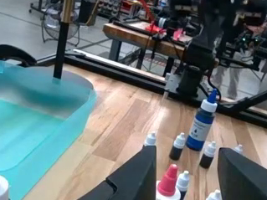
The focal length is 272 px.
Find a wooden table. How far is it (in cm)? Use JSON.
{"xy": [125, 120], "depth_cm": 56.2}
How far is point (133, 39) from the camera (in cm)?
123.4
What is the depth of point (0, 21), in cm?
400.3
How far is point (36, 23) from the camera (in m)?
4.498
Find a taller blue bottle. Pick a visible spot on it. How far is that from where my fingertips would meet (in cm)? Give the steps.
Where the fingertips would meet: pixel (193, 160), depth ≈ 11.0 cm
Taller blue bottle: pixel (205, 124), depth ≈ 50.1 cm
Forward = object depth − fingertip depth = 50.1 − 11.0 = 39.1 cm
Right of the fingertips ≈ 5.9 cm
Down from the fingertips ≈ 0.1 cm
Total distance = √(forward² + right² + down²) = √(39.1² + 5.9² + 0.1²) = 39.5 cm
